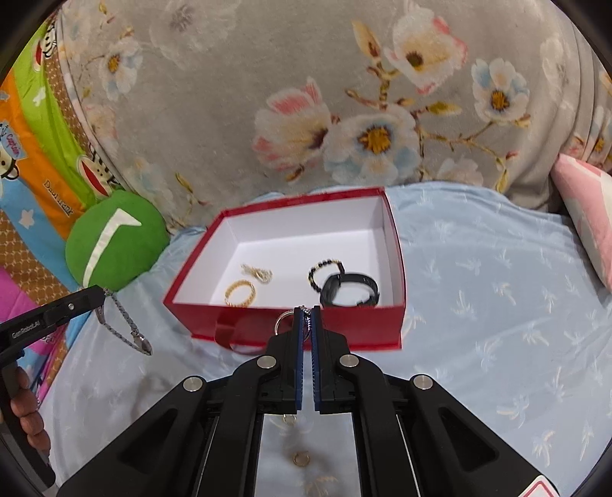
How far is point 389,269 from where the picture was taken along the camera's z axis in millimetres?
365

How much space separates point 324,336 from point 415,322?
0.250 metres

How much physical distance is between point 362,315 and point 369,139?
1.214 ft

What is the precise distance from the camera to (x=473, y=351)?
230 mm

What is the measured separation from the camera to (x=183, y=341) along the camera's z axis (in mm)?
348

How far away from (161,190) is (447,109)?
734 mm

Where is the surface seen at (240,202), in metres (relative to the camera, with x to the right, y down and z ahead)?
(-0.175, -0.143, 0.590)

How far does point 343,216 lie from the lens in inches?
17.28

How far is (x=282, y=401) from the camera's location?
0.211ft

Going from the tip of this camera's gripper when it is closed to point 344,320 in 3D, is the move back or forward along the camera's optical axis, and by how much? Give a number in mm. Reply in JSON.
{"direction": "forward", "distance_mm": 113}

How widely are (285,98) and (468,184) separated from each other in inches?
18.06

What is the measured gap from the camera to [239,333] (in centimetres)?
30.2

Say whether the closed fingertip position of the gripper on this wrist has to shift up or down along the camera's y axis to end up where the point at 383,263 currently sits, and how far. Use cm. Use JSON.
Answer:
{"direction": "up", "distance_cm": 2.6}

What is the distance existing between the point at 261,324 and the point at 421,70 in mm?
507

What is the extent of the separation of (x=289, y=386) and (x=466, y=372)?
10.31 inches

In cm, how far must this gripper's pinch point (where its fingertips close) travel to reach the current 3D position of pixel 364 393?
7.0

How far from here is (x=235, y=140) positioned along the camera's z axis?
1.492ft

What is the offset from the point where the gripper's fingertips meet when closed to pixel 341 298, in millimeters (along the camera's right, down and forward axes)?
(49, 25, 219)

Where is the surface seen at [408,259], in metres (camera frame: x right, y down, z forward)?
(0.176, 0.005, 0.390)

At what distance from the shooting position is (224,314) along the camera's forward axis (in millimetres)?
276

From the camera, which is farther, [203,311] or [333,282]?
[333,282]

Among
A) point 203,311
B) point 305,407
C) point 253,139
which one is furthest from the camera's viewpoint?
point 253,139

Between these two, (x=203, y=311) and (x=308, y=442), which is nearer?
(x=308, y=442)

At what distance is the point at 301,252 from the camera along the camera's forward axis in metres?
0.449

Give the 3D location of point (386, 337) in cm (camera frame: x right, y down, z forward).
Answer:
(9.4, 9.6, 26.1)

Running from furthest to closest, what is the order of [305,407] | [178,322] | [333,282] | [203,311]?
[178,322], [333,282], [203,311], [305,407]

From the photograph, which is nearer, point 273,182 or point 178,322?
point 178,322
